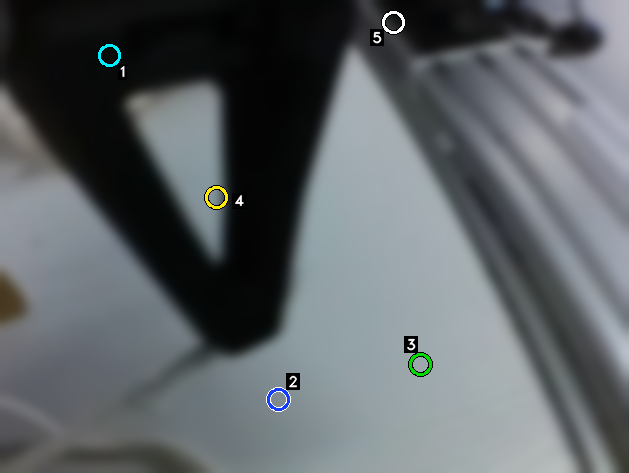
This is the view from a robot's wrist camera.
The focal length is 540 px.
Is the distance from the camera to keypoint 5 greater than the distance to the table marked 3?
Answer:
yes
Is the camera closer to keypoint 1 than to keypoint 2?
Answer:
yes
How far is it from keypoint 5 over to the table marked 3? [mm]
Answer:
approx. 270 millimeters
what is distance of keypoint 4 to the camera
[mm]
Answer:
approx. 289 millimeters
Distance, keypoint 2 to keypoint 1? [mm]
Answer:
approx. 156 millimeters
